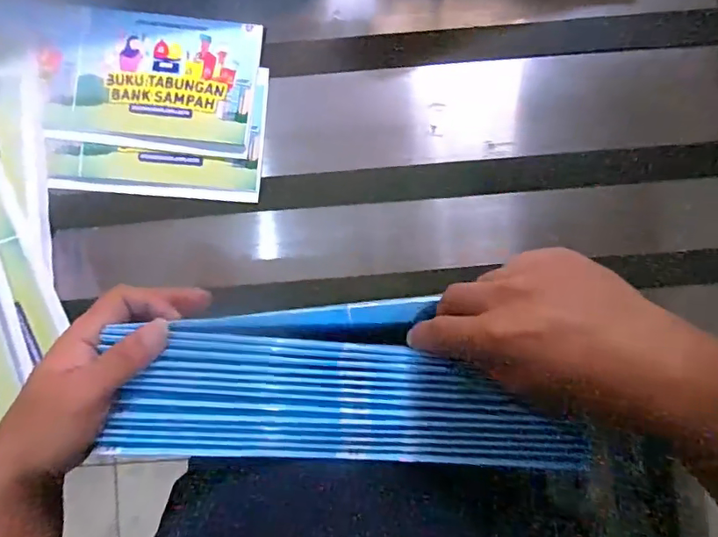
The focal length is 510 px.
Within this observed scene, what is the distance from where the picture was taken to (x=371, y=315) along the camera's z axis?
1.110ft

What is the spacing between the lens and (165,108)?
43.1 centimetres

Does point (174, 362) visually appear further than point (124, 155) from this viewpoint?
No

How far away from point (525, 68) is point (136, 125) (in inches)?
13.42

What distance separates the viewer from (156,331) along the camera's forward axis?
1.035 feet

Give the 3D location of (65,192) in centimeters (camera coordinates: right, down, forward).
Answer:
(-25.9, -6.7, 45.1)

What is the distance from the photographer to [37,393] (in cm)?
30.7

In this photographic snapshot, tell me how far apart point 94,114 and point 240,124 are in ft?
0.412

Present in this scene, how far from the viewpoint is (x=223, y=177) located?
1.412 feet

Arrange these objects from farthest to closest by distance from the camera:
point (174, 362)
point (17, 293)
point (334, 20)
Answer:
point (334, 20) > point (17, 293) > point (174, 362)

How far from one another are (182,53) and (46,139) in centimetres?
13.3

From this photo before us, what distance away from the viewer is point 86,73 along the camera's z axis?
43.0 centimetres

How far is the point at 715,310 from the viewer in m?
0.444

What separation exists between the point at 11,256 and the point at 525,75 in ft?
1.487

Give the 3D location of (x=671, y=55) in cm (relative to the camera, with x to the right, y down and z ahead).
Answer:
(27.3, -18.6, 43.3)

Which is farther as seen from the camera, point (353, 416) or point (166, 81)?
point (166, 81)

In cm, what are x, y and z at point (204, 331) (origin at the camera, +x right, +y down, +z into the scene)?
(-9.8, 4.0, 32.5)

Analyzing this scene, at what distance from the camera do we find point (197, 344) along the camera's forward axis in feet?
1.066

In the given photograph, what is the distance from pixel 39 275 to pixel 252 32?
0.267 meters

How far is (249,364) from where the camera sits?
0.331 m

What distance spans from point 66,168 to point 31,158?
0.085ft

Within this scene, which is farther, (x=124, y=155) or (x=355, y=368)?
(x=124, y=155)

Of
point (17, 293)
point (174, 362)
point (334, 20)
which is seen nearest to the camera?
point (174, 362)
